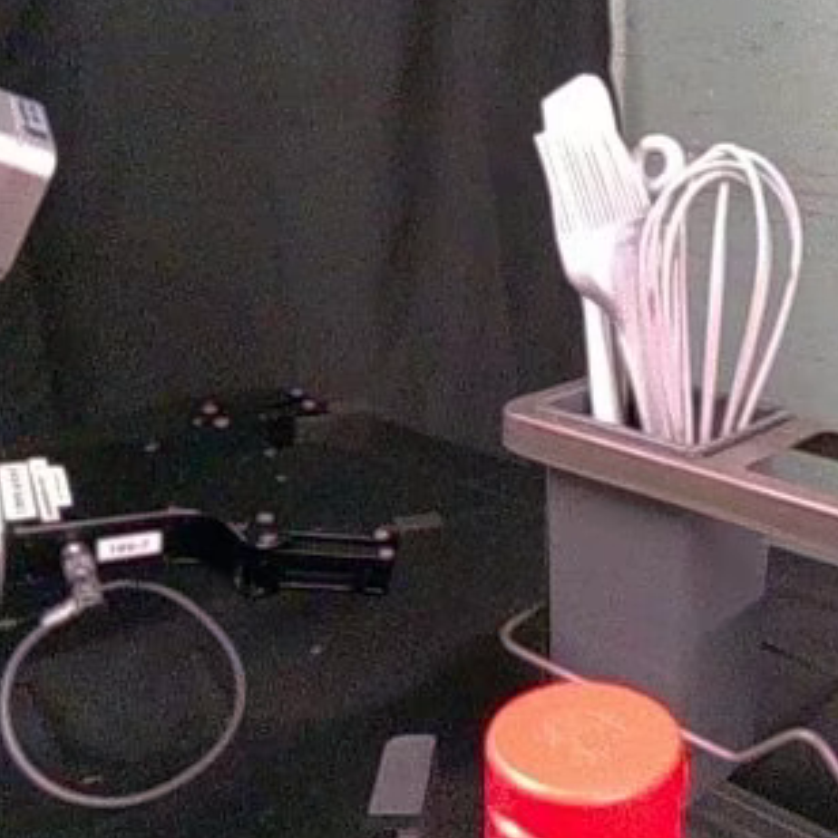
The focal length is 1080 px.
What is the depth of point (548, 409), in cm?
33.0
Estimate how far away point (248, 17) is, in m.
0.801
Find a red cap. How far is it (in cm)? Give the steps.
Position in the image: (586, 757)
Edges: (485, 808), (681, 808)
Span in pixels = 681 - 485 = 196 px
True span ≈ 2.8 cm
Distance from the camera = focal length · true span / span in pixels = 1080 · 2.8 / 196 = 15.4 cm
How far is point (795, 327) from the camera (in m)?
0.913
